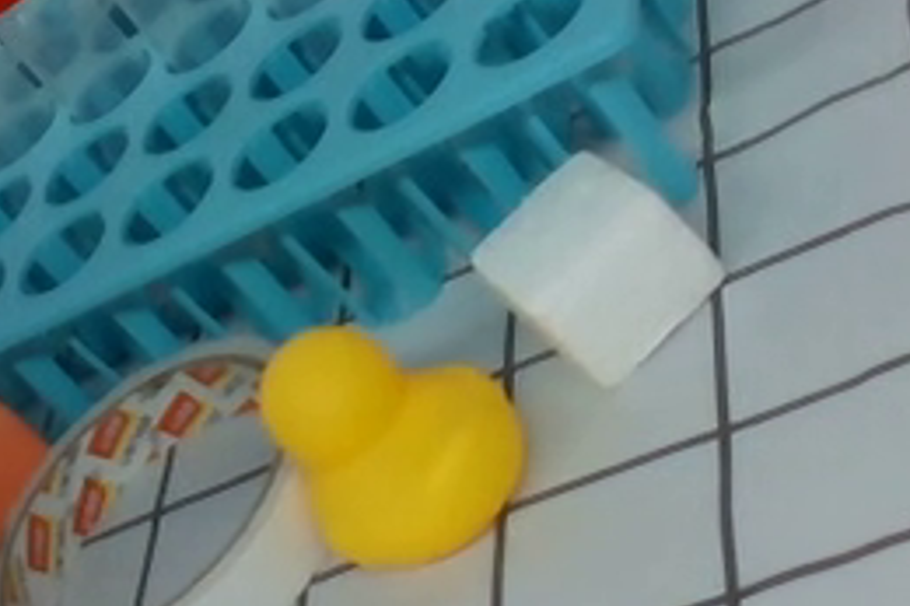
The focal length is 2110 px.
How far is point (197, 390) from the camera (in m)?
0.47
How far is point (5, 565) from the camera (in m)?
0.46
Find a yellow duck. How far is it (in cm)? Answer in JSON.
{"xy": [414, 453], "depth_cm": 38.8}
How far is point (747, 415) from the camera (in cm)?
37.3
